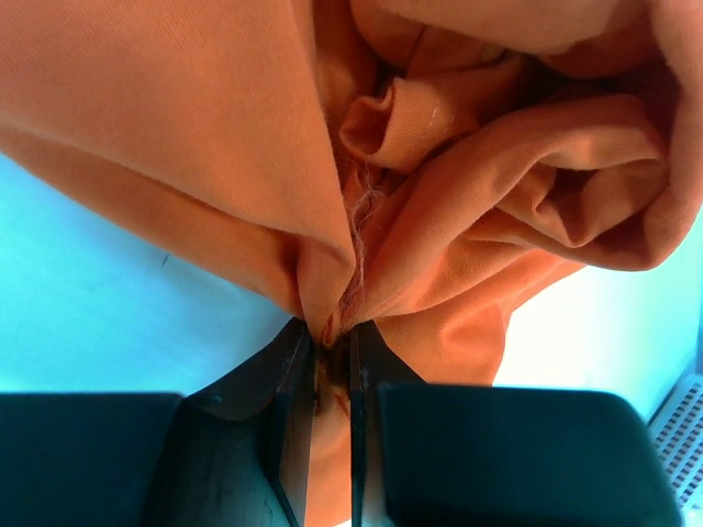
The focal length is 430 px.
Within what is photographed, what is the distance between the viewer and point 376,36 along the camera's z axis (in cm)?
11.1

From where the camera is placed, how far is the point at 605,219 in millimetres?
112

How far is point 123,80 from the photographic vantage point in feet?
0.262

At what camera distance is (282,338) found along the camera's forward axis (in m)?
0.114

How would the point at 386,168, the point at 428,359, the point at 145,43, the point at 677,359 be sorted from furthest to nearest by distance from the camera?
the point at 677,359 > the point at 428,359 > the point at 386,168 > the point at 145,43

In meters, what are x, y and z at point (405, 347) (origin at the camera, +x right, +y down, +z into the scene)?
(0.020, 0.026, 0.146)

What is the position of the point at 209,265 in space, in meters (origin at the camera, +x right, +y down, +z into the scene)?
(-0.036, -0.001, 0.114)

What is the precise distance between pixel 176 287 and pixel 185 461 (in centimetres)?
9.5

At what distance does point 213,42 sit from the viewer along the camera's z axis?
0.078 m

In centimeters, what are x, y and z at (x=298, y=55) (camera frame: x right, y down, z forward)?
(-1.0, -4.2, 8.4)

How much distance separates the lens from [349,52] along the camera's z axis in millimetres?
116

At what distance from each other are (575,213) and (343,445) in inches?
3.84

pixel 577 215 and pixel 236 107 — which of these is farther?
pixel 577 215

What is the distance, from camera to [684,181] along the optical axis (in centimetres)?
9.6

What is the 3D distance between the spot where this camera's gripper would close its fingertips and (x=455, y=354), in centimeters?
4.8

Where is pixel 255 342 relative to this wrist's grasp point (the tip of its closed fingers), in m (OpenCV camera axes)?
(-0.027, 0.009, 0.004)

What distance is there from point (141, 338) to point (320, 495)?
0.081 m

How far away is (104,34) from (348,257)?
66 millimetres

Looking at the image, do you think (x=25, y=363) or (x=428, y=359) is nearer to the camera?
(x=25, y=363)

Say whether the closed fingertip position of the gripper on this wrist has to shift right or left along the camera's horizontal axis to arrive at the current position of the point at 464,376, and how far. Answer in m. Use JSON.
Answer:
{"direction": "right", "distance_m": 0.050}

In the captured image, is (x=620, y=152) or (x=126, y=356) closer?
(x=620, y=152)

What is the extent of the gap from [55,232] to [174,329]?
0.144 ft

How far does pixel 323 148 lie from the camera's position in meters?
0.093

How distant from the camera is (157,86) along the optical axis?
0.081m

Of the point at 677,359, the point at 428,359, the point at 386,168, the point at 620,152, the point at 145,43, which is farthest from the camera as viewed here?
the point at 677,359

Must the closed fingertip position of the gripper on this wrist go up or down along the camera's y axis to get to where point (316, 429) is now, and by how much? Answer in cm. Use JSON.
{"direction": "down", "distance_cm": 3.1}

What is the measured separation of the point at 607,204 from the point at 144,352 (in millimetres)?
138
